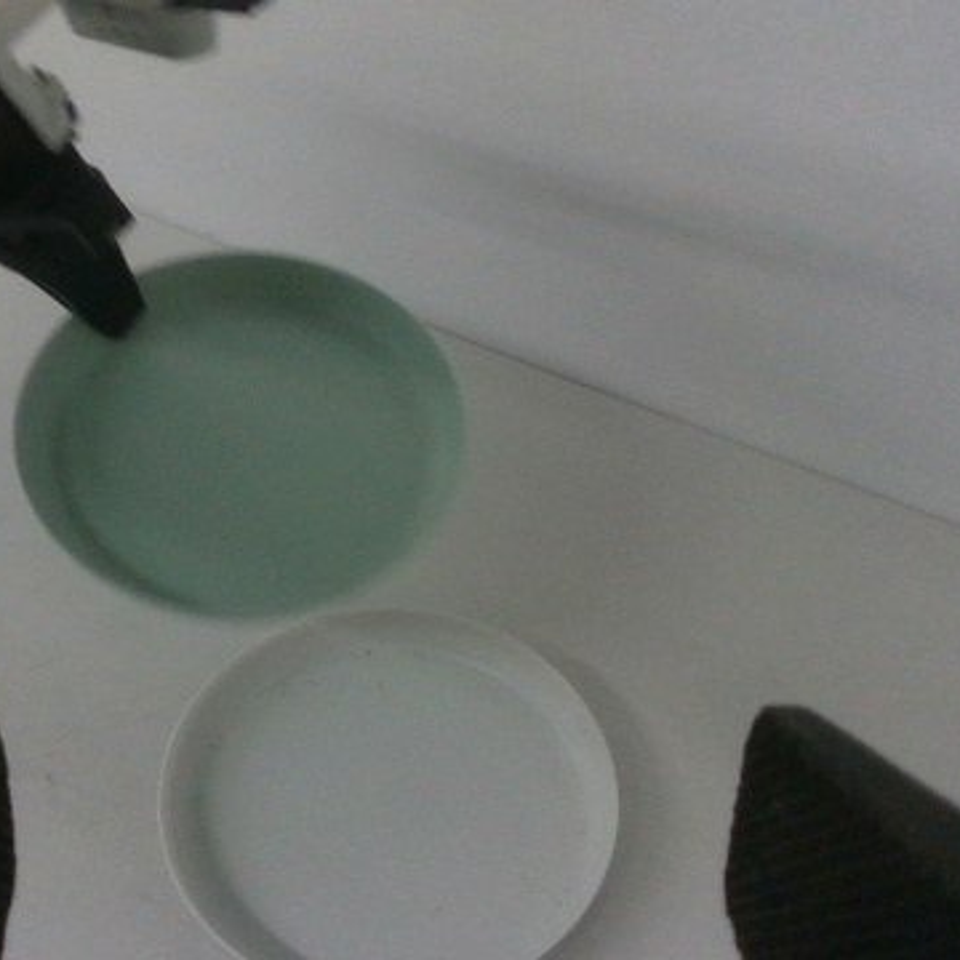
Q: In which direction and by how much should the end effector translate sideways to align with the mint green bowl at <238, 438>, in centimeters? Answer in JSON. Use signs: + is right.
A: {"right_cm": -3.7}
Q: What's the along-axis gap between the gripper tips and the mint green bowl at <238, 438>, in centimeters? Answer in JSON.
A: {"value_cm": 38.5}
